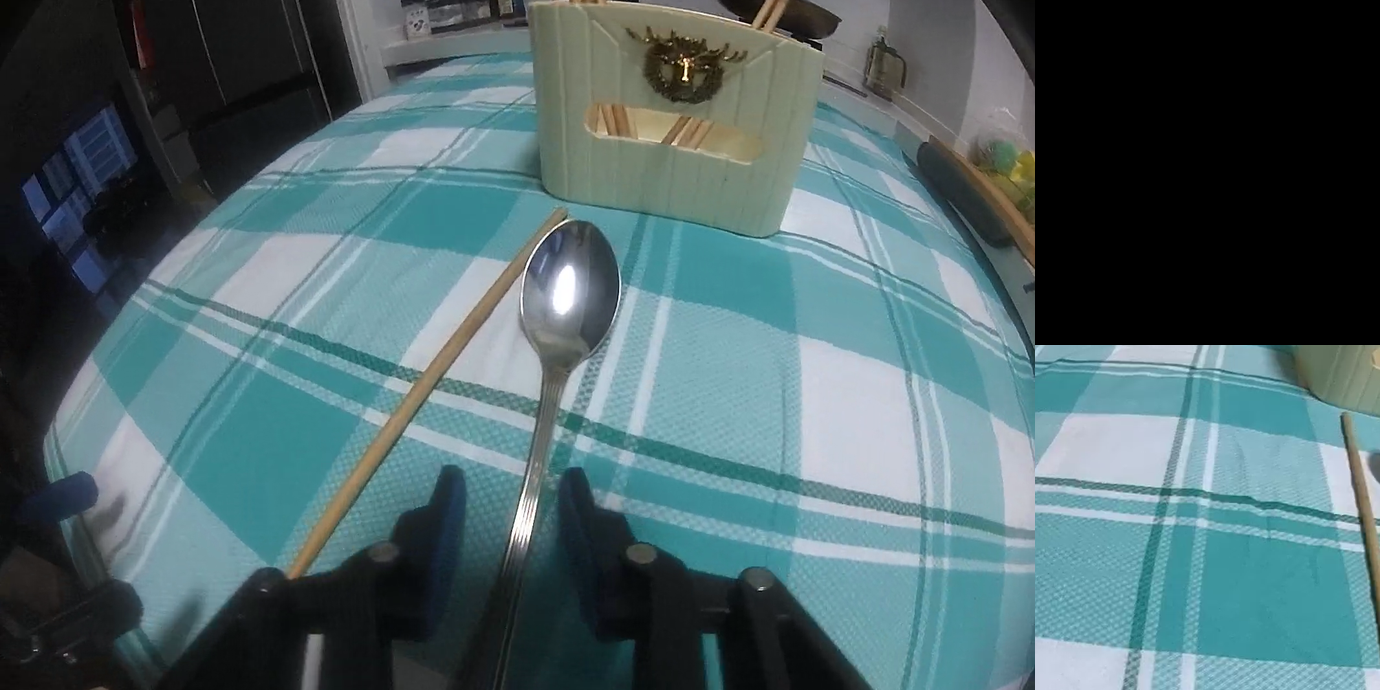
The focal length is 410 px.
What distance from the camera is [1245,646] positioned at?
0.526 ft

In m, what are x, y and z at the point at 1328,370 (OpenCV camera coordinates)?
(0.100, -0.129, 0.322)

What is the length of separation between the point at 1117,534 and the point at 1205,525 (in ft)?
0.15

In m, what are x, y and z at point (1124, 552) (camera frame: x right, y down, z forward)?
(-0.039, 0.016, 0.190)

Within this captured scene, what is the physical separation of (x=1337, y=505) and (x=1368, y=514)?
0.02 meters

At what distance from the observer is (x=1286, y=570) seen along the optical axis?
193mm

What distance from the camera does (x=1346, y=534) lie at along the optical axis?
0.22 m

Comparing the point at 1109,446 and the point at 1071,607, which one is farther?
the point at 1109,446

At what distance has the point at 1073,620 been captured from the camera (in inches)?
6.27

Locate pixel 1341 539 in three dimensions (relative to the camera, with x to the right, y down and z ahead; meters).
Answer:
(0.073, 0.011, 0.215)

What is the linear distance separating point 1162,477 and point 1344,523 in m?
0.11

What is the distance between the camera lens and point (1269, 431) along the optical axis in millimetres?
285

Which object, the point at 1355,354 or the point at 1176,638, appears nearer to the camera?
the point at 1176,638

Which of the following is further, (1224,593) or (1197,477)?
(1197,477)

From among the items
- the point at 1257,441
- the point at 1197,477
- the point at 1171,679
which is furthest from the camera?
the point at 1257,441

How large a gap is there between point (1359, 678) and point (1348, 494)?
12.5 centimetres

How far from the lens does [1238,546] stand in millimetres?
200

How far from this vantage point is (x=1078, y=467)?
0.760ft

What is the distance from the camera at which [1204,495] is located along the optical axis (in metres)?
0.23

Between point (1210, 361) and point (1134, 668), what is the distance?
301mm

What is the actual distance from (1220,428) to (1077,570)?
5.79 inches

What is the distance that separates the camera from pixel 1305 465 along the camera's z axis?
261mm

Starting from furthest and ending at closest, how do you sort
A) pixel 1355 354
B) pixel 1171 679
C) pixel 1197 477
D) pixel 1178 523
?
1. pixel 1355 354
2. pixel 1197 477
3. pixel 1178 523
4. pixel 1171 679
